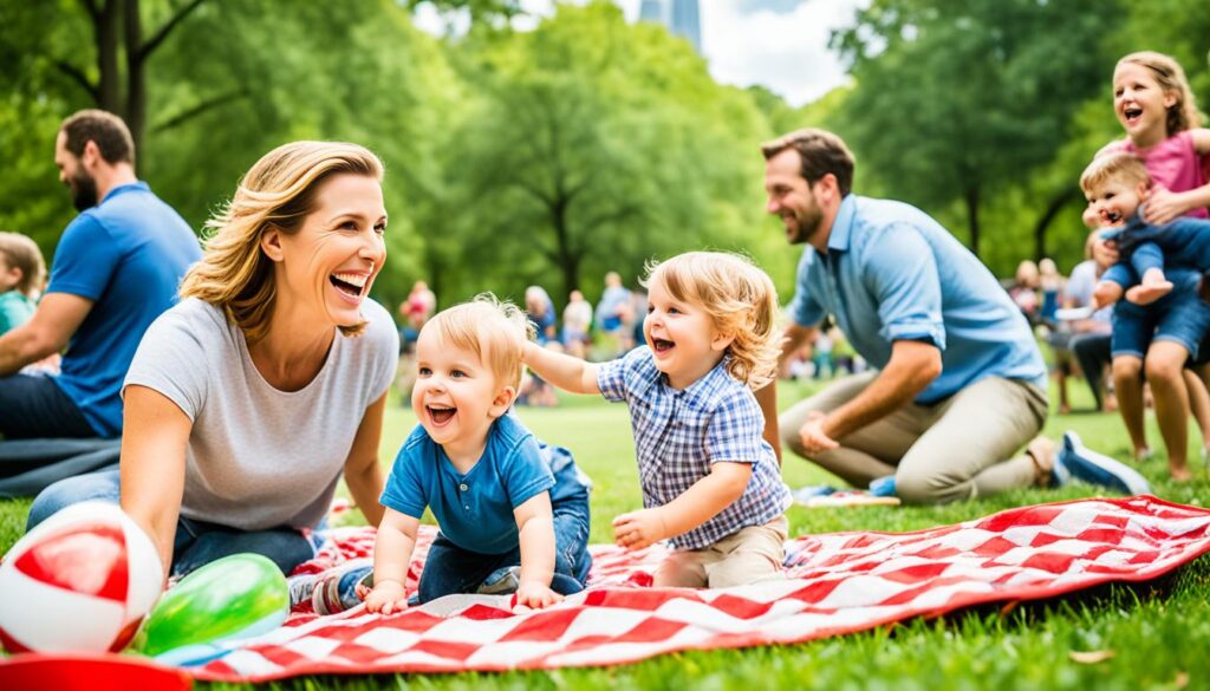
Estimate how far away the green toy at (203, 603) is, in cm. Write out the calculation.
Edge pixels: (135, 647), (286, 577)
True span ≈ 42.0 cm
Apparent span = √((286 - 135)² + (647 - 577)²) = 166 px
Focal length ≈ 1100 px
Depth = focal length · true span / apparent span = 1100 · 42.0 / 166 = 278.3 cm
